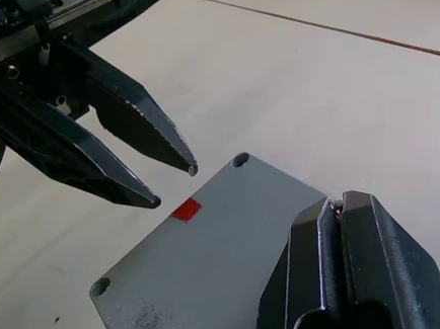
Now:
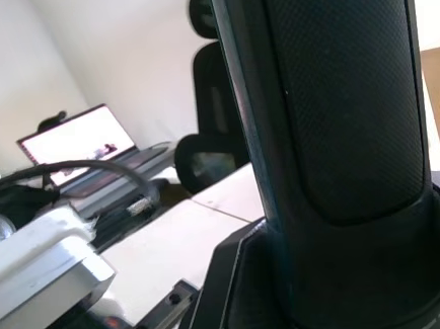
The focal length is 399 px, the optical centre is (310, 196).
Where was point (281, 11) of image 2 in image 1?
moved
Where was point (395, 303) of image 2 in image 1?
moved
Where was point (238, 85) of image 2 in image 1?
out of view
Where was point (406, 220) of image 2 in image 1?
moved
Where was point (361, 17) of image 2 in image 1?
moved
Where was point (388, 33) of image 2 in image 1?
out of view
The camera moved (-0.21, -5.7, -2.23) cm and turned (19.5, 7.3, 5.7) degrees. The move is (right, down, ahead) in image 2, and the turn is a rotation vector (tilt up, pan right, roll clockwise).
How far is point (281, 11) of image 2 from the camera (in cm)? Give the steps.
Same point in image 1: it moved, so can't triangulate
Depth by eye ~ 5.8 cm
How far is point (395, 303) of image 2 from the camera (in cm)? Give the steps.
Same point in image 1: it moved, so can't triangulate
Depth by eye ~ 7.7 cm
